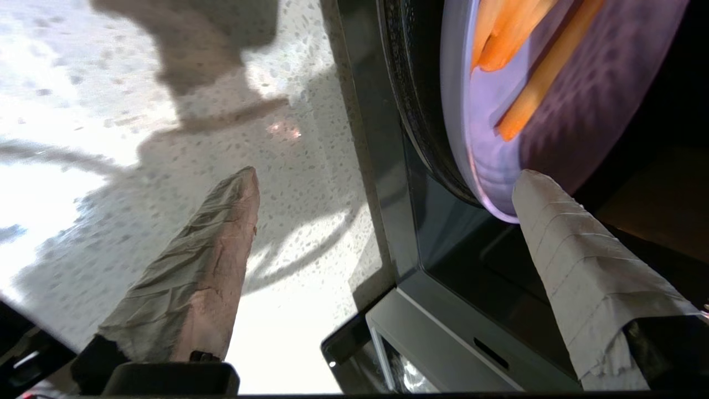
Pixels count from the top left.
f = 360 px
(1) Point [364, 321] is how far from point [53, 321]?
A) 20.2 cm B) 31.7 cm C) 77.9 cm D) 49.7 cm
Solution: A
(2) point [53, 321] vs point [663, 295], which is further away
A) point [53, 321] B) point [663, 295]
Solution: A
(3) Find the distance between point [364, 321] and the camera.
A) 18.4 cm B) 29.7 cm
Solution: B
